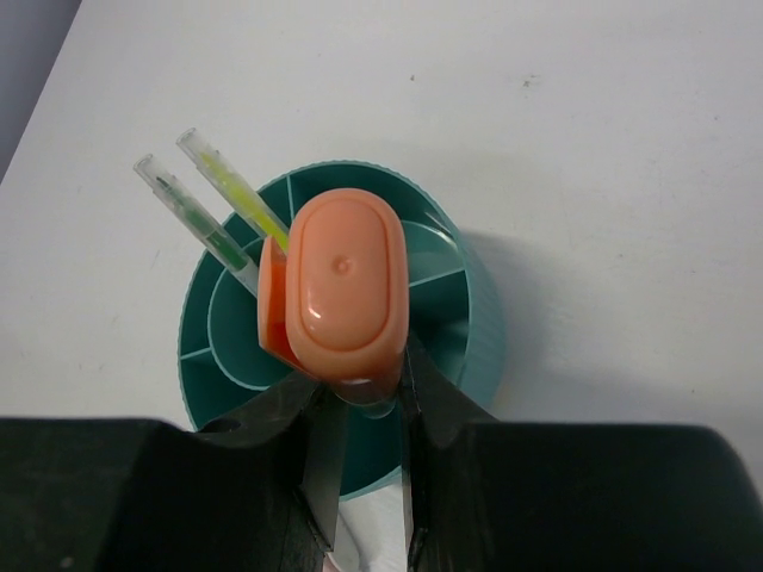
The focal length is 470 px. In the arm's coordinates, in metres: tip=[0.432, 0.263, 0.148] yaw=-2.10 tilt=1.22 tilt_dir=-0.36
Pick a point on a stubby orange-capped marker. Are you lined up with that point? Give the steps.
Stubby orange-capped marker: pixel (347, 287)
Spot straight below the gripper: (373, 342)
Offset right in the image: about 0.025 m (as if seen from straight overhead; perspective puts the point's pixel left of the landing spot)
Offset up in the image: about -0.001 m
Image right, in the arm's axes = (cos(yaw), sin(yaw)) = (cos(-2.10), sin(-2.10)) = (-0.505, -0.863)
Image up, in the arm's axes = (-sin(yaw), cos(yaw)) = (0.863, -0.505)
Move = offset right * image right + offset up * image up = 0.025 * (-0.505, -0.863) + (-0.001) * (0.863, -0.505) = (-0.013, -0.021) m
New position = tip + move = (0.432, 0.263) + (-0.013, -0.021) = (0.419, 0.242) m
Length of the move = sqrt((-0.013)^2 + (-0.021)^2) = 0.025 m
Lined up (within 0.02 m)? 0.025 >= 0.02, so no
